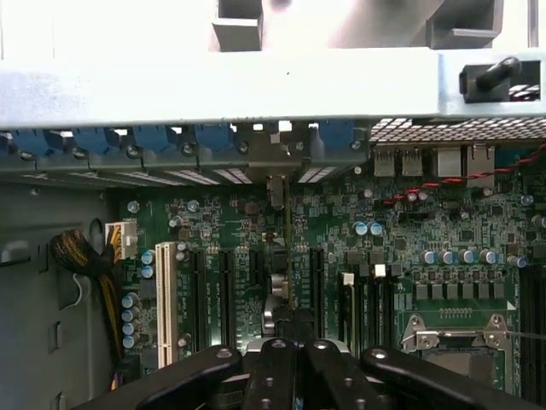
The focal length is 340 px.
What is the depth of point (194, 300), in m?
0.228
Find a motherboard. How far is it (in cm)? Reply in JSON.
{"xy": [415, 273], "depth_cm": 22.9}
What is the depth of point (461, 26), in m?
0.223
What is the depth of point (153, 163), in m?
0.124
